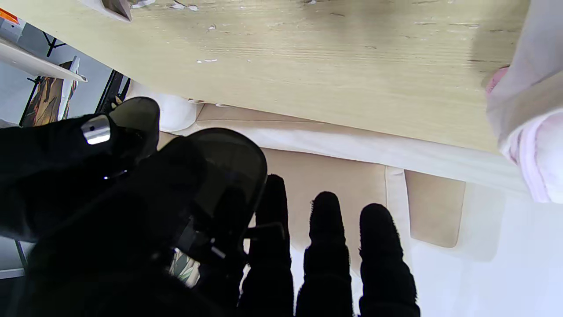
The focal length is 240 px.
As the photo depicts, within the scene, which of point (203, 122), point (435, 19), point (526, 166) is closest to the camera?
point (526, 166)

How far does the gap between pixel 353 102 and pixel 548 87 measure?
304 millimetres

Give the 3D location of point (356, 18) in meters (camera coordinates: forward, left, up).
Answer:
(0.239, -0.085, 0.144)

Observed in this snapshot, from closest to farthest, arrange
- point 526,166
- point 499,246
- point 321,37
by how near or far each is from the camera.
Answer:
point 526,166, point 321,37, point 499,246

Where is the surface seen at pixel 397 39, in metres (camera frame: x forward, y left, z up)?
(0.246, -0.129, 0.127)

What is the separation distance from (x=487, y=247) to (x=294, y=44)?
411mm

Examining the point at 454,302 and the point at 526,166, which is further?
the point at 454,302

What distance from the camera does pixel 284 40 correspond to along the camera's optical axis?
0.321m

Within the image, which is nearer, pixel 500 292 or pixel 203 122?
pixel 500 292

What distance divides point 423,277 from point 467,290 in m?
0.057

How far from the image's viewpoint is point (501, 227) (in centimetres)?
35.6

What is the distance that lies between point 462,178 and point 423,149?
0.246ft

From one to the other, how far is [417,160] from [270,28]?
13.54 inches

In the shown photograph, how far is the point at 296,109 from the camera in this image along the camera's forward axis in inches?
21.90

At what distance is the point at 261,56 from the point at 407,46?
0.213 m

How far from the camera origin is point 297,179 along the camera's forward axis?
547 mm

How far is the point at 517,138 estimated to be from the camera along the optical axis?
148mm

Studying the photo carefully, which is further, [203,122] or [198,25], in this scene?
[203,122]

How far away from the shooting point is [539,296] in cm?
31.5

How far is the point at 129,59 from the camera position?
64.4 centimetres

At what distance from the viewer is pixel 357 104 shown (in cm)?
42.1

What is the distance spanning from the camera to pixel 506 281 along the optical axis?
0.335 metres

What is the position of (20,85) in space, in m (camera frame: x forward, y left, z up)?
(2.294, 2.465, 0.757)
